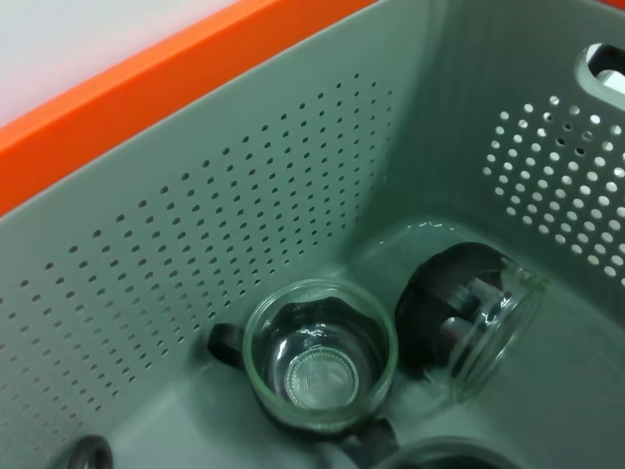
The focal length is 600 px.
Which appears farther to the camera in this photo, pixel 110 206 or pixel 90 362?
pixel 90 362

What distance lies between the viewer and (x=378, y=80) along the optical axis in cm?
28.6

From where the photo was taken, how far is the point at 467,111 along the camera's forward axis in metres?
0.319

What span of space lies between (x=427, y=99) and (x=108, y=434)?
238mm

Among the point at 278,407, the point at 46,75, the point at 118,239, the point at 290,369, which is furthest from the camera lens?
the point at 290,369

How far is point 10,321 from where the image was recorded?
0.222m

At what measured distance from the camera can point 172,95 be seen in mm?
212

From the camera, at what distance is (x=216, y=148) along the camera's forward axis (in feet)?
0.792

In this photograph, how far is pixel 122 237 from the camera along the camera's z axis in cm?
23.6

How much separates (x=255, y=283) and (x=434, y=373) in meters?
0.104

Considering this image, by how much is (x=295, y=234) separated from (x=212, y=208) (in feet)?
0.229

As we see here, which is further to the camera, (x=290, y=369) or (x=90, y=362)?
(x=290, y=369)

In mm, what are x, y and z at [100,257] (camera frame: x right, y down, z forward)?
(-82, 9, 234)

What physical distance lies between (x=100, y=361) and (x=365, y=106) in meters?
0.170

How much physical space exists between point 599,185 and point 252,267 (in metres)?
0.177

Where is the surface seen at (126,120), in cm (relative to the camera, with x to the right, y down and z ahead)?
(-6.3, -3.9, 20.6)

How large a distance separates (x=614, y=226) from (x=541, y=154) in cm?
5.0

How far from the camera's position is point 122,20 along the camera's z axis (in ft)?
0.647

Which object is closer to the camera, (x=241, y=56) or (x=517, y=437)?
(x=241, y=56)

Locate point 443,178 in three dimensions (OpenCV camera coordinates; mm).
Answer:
(77, -33, 357)

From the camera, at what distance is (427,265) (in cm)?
29.6

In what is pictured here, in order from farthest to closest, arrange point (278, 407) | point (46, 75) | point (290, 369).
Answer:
point (290, 369)
point (278, 407)
point (46, 75)

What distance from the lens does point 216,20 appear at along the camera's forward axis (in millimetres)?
214
